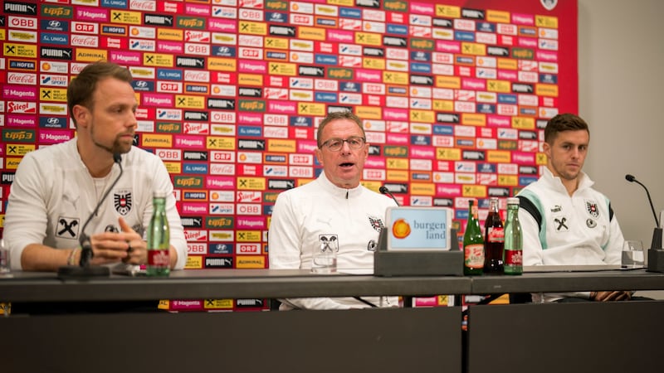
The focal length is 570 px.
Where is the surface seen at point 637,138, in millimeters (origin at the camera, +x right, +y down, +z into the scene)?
(2228, -354, 4129)

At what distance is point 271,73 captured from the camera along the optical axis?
11.5 feet

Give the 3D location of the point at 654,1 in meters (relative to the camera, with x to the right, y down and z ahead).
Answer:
(2.41, -1.38, 4.23)

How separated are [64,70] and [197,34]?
781mm

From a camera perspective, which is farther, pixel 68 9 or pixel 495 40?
pixel 495 40

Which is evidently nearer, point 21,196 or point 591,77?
point 21,196

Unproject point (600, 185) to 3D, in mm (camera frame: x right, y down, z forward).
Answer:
(1908, -9, 4027)

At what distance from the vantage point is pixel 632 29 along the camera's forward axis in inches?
164

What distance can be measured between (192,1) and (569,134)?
7.59 ft

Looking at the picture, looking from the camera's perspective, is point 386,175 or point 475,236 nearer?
point 475,236

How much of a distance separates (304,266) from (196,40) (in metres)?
1.60

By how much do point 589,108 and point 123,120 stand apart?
328 centimetres

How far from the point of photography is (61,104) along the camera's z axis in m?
3.23

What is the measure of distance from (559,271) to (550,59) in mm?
2447

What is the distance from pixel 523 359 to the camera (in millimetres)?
1723

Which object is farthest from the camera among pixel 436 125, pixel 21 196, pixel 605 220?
pixel 436 125

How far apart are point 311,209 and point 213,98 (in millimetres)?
1099

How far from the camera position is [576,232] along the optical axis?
9.92ft

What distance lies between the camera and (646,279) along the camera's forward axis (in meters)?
1.90

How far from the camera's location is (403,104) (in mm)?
3711

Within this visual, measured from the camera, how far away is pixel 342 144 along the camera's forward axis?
2.87m

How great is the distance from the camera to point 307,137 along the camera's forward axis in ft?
11.7

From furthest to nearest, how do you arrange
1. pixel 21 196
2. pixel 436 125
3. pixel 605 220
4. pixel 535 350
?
pixel 436 125, pixel 605 220, pixel 21 196, pixel 535 350
